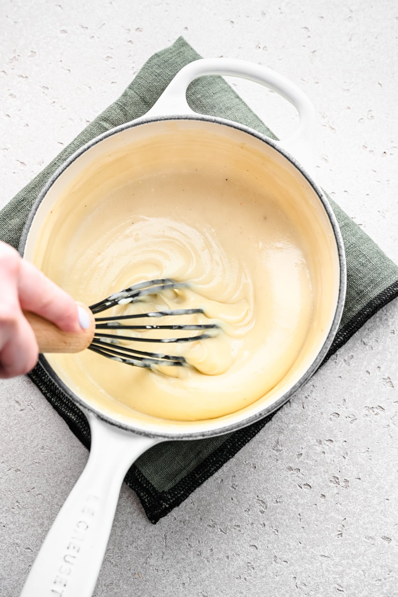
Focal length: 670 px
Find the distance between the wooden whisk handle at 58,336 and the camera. 372 millimetres
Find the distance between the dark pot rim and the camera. 415 millimetres
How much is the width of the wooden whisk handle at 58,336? 29 millimetres
